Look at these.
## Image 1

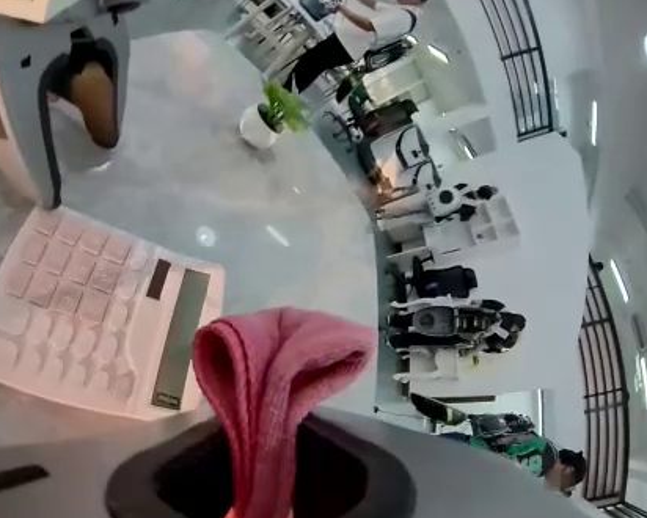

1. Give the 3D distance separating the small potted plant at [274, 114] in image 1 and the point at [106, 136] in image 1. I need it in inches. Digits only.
8.5
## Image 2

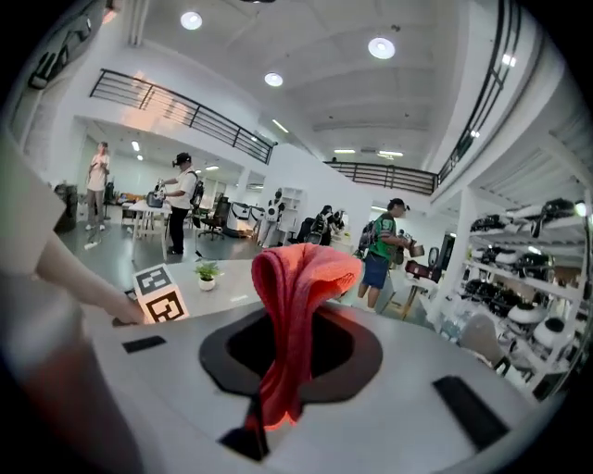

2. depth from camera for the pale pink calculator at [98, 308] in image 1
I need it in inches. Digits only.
4.0
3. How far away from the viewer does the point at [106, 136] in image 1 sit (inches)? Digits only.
5.3
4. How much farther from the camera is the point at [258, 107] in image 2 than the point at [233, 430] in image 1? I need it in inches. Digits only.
141.9
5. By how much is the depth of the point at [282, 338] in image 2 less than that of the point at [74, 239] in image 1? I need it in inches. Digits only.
1.0
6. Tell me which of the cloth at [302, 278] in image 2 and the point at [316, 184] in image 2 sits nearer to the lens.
cloth at [302, 278] in image 2
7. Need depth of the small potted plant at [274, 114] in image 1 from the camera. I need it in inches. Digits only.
11.7
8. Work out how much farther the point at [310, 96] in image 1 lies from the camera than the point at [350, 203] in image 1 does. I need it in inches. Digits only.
87.6
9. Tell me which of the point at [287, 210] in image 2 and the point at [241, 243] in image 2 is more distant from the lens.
point at [287, 210] in image 2
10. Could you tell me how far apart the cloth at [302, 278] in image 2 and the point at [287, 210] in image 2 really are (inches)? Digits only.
159.8
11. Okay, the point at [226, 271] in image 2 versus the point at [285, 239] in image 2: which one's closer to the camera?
point at [226, 271] in image 2
